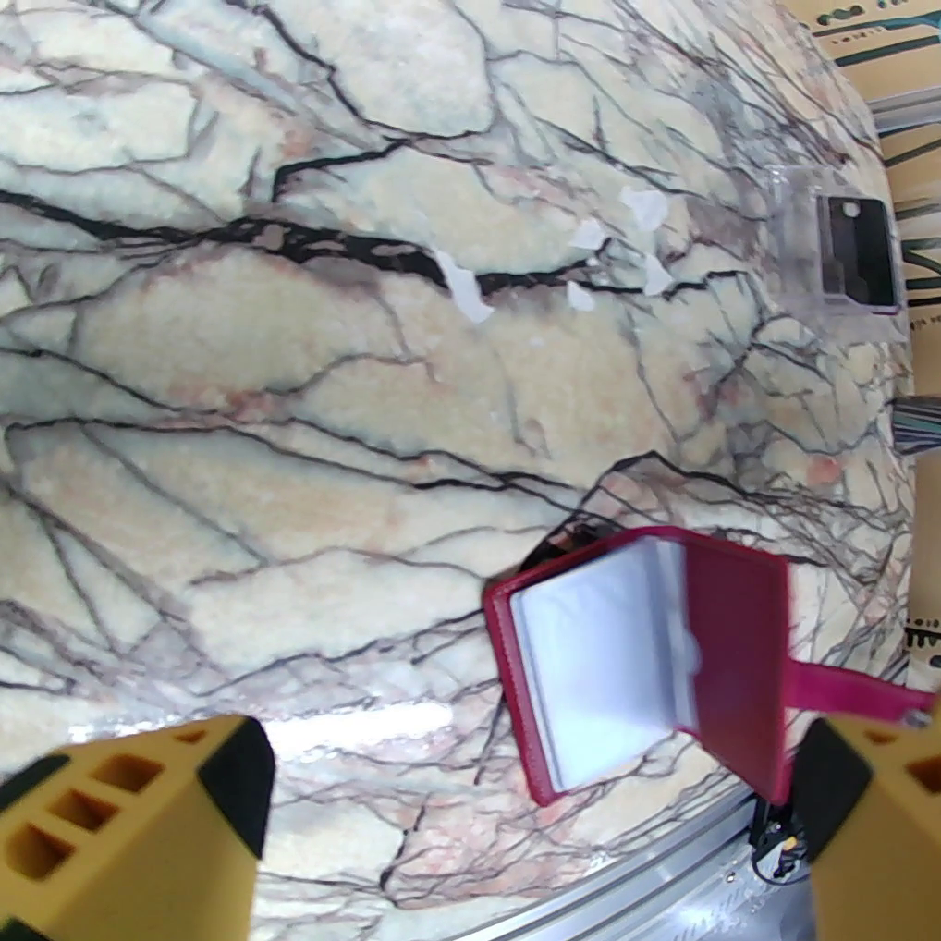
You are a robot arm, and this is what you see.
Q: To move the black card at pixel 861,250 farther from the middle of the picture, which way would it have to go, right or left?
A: Right.
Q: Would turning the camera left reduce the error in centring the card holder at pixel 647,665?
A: No.
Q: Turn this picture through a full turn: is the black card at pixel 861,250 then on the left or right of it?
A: Right.
